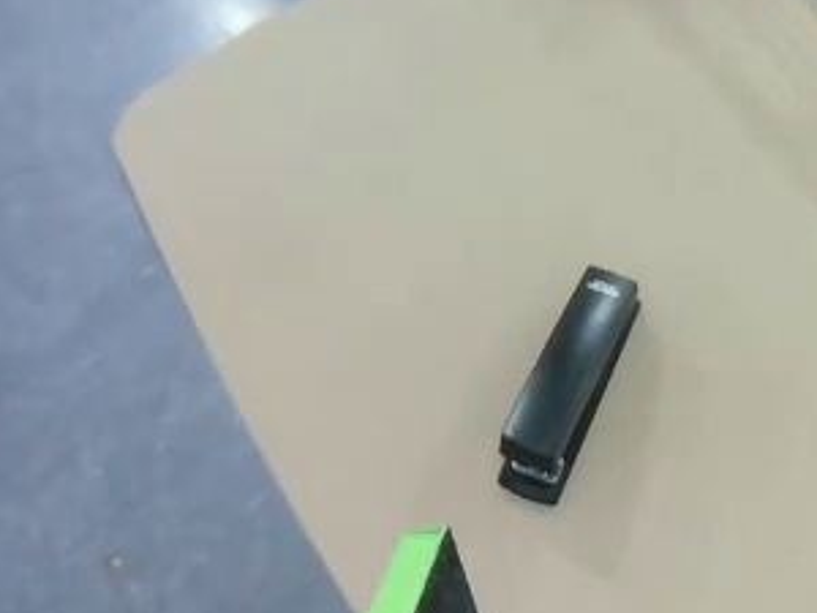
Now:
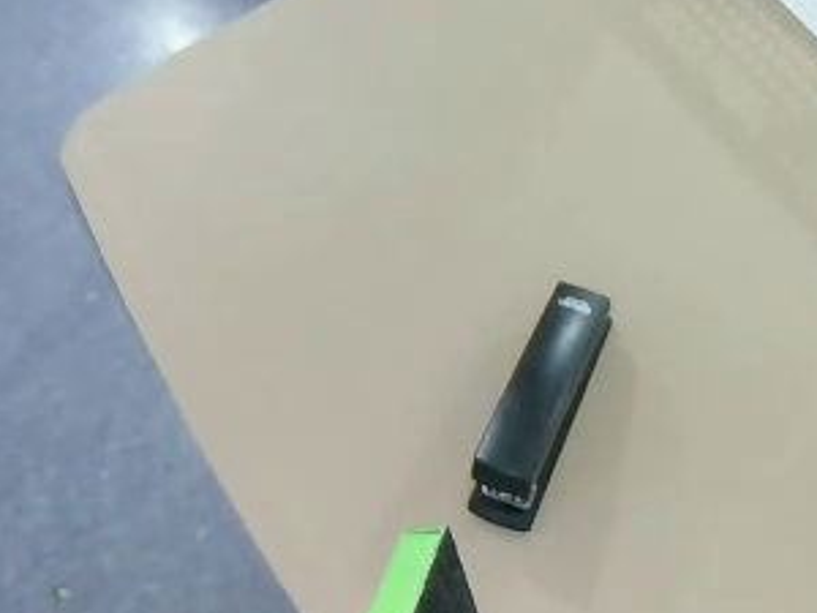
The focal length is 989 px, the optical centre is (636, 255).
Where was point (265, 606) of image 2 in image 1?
[314, 576]
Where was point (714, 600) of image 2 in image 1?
[732, 575]
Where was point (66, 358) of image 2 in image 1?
[123, 332]
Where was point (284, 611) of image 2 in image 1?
[326, 584]
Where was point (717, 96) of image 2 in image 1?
[749, 84]
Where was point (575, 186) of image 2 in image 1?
[608, 172]
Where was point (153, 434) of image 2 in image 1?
[208, 407]
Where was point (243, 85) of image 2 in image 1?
[289, 73]
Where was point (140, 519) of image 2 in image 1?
[193, 490]
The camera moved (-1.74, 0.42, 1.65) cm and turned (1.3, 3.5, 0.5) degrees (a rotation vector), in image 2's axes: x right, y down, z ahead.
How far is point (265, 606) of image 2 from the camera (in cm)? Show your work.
Match in image 1: (314, 576)
Lens distortion: too large to triangulate
Depth by eye ≈ 126.9 cm
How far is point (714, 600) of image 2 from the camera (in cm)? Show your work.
Match in image 1: (732, 575)
Lens distortion: too large to triangulate
Depth by eye ≈ 45.6 cm
